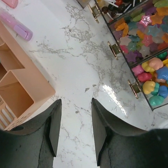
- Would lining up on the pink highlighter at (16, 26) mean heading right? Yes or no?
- No.
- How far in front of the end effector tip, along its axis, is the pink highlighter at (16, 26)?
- ~0.238 m.
